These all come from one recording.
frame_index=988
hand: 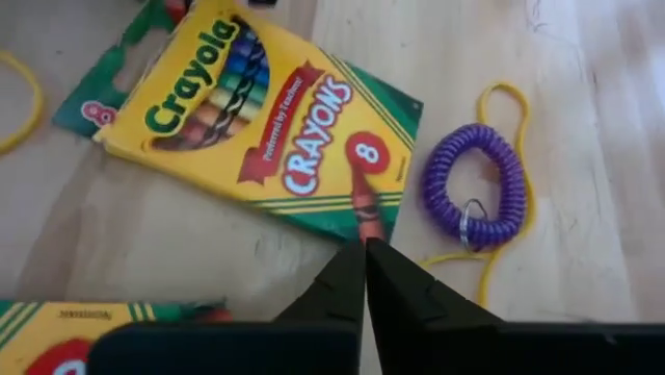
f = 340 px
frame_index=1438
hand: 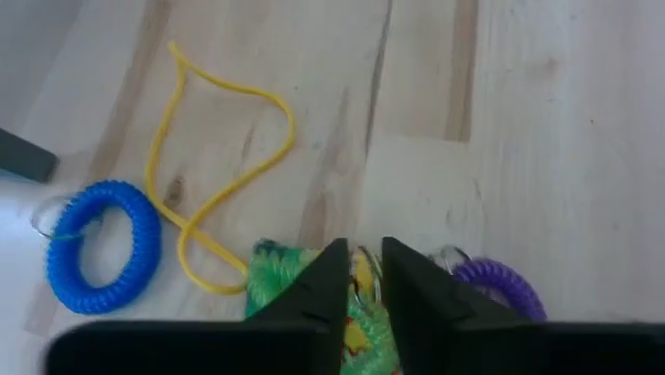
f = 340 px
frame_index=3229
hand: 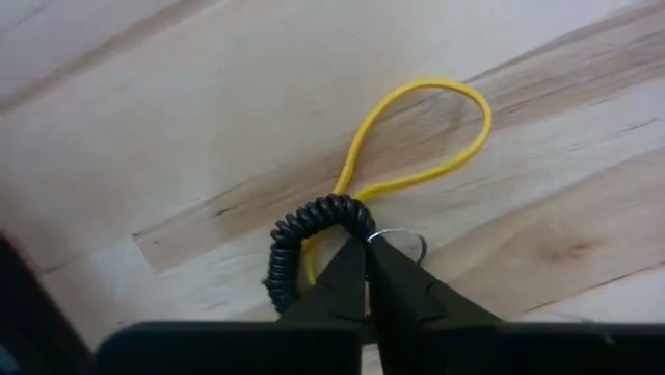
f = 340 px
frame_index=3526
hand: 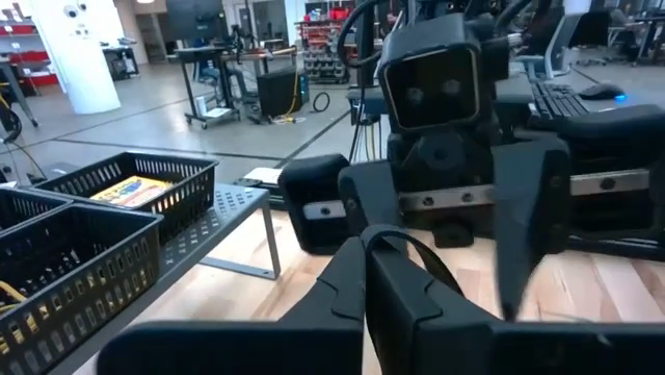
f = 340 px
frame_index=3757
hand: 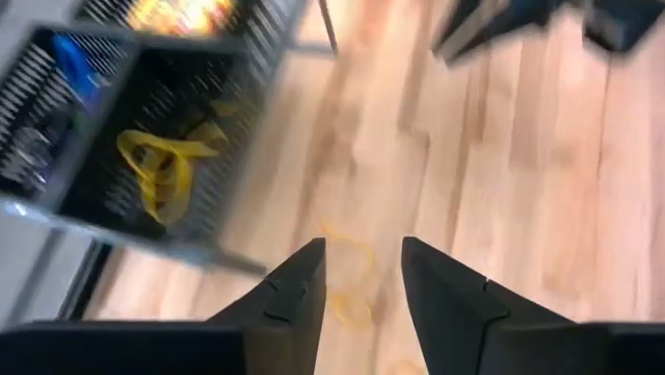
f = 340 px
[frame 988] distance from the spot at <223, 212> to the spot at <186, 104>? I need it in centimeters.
3.6
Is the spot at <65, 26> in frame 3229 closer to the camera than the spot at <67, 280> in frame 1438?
yes
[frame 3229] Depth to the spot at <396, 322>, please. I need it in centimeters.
7.2
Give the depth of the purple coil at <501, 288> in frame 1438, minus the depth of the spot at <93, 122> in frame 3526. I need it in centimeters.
-452.5
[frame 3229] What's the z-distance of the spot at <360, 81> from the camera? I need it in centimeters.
10.2
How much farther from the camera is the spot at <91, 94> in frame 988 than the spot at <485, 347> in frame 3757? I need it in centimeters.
4.7
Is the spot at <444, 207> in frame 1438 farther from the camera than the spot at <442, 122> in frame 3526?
no
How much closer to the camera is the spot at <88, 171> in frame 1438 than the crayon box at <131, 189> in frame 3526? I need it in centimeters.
20.1
